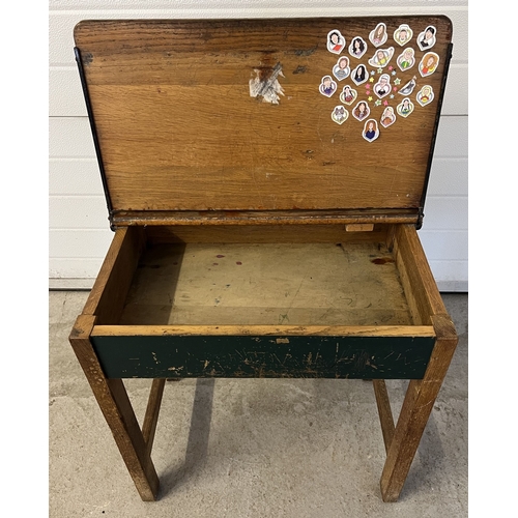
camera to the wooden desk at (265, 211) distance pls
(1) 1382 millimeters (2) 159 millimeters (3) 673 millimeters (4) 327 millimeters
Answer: 1
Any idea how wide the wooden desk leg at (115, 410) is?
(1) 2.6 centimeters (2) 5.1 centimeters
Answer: 2
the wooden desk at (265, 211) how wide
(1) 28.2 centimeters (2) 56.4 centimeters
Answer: 2
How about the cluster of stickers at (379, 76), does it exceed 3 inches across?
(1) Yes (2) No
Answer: 1
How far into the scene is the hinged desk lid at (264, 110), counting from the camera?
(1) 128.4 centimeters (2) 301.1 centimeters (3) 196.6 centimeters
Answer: 1
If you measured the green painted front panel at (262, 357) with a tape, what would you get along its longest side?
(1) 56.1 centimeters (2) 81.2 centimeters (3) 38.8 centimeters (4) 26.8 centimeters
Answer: 1
